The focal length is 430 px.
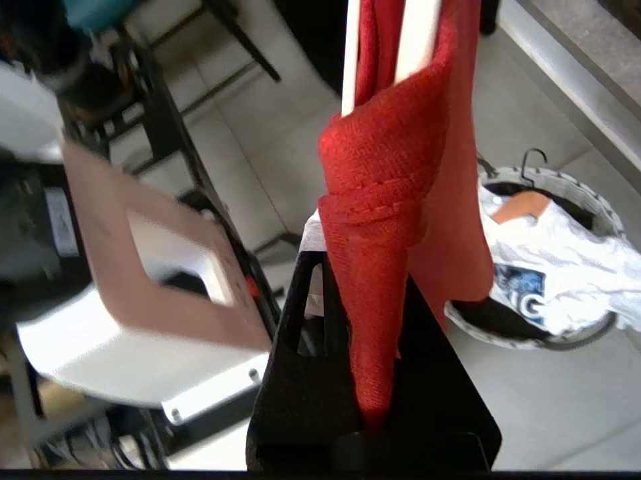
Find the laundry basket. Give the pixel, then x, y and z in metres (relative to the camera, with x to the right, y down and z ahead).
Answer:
(604, 207), at (0.545, -0.064, 0.840)

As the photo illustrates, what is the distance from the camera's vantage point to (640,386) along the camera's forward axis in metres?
1.047

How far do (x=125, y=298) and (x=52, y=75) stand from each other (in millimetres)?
392

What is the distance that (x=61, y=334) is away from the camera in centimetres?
24.4

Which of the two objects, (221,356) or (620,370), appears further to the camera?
(620,370)

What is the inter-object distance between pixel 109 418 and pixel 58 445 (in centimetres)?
7.2

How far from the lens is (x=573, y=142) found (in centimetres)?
121.7

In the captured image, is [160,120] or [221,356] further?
[160,120]

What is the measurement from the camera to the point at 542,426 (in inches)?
43.07

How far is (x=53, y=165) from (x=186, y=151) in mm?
291

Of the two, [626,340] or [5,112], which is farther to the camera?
[5,112]

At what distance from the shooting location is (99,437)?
1.553ft

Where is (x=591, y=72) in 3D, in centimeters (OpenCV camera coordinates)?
(63.3, -39.3, 102.4)

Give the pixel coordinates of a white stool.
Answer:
(147, 321)

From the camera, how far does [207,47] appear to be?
175.1 cm

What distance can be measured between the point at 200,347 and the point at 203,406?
0.462 feet

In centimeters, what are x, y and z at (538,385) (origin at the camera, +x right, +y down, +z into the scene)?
(55.8, 37.4, 111.7)

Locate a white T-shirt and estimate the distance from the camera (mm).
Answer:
(560, 267), 818 mm

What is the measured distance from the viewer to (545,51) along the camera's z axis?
120.3 centimetres

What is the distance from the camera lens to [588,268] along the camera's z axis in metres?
0.795
